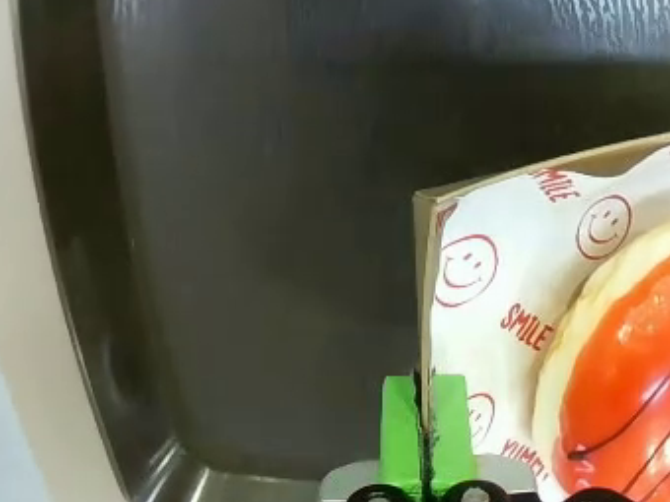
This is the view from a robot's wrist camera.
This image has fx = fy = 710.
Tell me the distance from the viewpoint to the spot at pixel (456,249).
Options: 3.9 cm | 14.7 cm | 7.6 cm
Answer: 14.7 cm
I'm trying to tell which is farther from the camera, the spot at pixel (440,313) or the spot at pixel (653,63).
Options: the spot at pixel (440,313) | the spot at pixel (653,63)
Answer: the spot at pixel (653,63)
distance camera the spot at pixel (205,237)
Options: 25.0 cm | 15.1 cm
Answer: 25.0 cm
